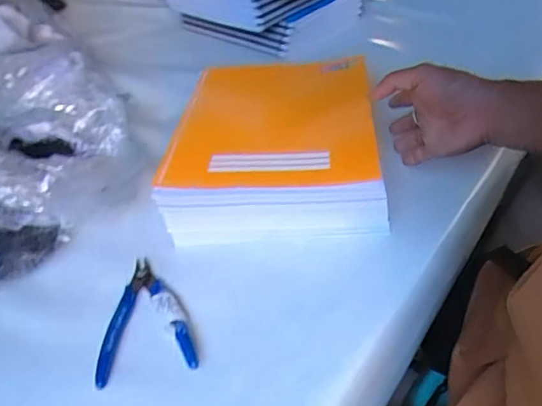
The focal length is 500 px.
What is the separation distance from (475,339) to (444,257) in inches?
3.40

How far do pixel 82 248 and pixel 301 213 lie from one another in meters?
0.199

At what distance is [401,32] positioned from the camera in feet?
3.101

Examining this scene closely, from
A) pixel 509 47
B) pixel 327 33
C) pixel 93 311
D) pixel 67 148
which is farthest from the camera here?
pixel 509 47

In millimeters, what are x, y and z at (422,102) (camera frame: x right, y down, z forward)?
(128, -84, 411)

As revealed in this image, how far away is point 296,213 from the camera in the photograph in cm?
43.9

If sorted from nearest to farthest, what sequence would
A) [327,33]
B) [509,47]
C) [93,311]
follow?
[93,311]
[327,33]
[509,47]

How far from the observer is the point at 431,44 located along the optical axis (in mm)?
1033

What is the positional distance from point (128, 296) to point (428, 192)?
309 mm

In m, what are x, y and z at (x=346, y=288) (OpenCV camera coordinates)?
(0.064, 0.072, 0.423)

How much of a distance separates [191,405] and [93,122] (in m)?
0.301

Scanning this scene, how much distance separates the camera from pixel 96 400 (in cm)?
35.6

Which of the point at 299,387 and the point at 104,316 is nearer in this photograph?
the point at 299,387

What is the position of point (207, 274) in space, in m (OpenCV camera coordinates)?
(-0.054, 0.062, 0.438)

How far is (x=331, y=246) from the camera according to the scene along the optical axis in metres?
0.457

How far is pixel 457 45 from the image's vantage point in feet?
3.548

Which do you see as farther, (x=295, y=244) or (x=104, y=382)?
(x=295, y=244)

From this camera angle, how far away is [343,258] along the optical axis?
0.449 metres

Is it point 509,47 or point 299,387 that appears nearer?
point 299,387

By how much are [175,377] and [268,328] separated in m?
0.075

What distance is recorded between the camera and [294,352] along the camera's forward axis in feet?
1.217

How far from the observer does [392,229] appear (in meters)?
0.455

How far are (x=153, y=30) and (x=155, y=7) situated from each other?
0.365 feet
